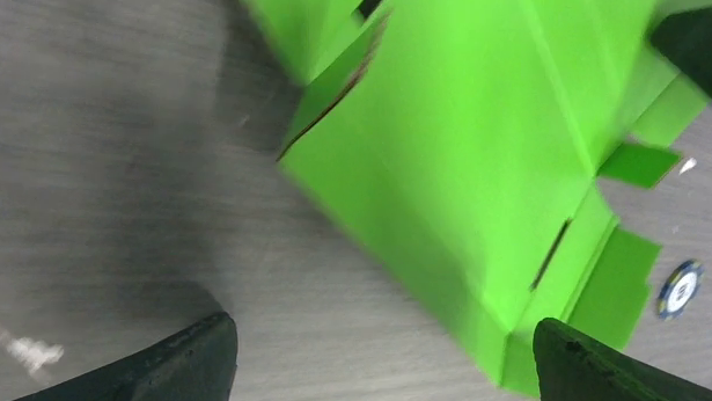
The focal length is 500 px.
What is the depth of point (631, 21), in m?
0.181
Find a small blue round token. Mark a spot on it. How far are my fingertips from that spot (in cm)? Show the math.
Where the fingertips would meet: pixel (382, 327), depth ≈ 14.9 cm
Small blue round token: pixel (682, 284), depth ≈ 29.9 cm
Forward = object depth - fingertip depth = 29.9 - 14.9 = 15.0 cm
Right of the fingertips ≈ 17.8 cm
Down from the fingertips ≈ -0.8 cm
Straight-line distance = √(forward² + right² + down²) = √(15.0² + 17.8² + (-0.8)²) = 23.3 cm
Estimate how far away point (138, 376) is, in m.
0.095
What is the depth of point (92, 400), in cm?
8.2
